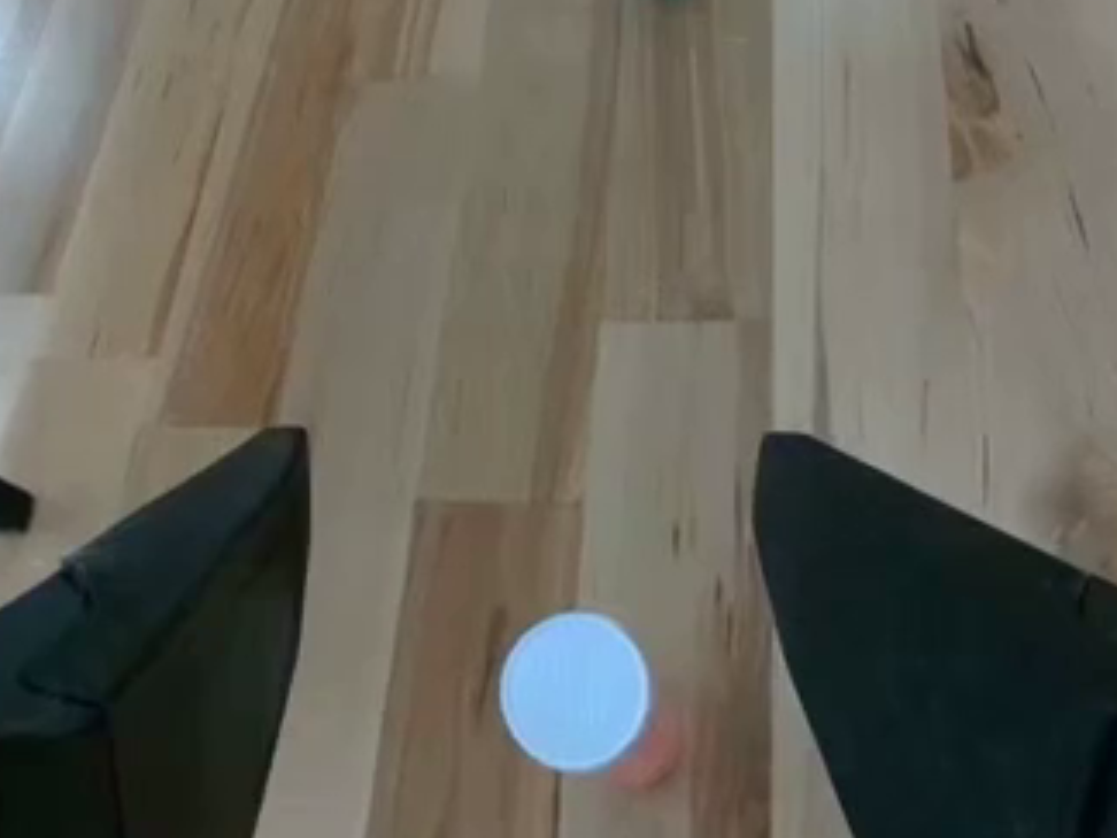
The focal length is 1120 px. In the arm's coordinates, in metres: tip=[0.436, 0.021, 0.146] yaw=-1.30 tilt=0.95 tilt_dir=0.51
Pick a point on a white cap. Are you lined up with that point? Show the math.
White cap: at (574, 694)
Where the gripper would land if lowered straight down: (735, 756)
Offset right in the image ≈ -0.020 m
Offset up in the image ≈ 0.001 m
Image right, in the arm's axes = (cos(yaw), sin(yaw)) = (cos(-1.30), sin(-1.30)) = (0.267, -0.964)
Image up, in the arm's axes = (-sin(yaw), cos(yaw)) = (0.964, 0.267)
Move = offset right × image right + offset up × image up = -0.020 × (0.267, -0.964) + 0.001 × (0.964, 0.267) = (-0.004, 0.020) m
Target = tip + move = (0.436, 0.021) + (-0.004, 0.020) = (0.432, 0.041) m
Length of the move = √((-0.004)² + 0.020²) = 0.02040 m
Lined up (within 0.02 m)? 0.02040 ≥ 0.02, so no
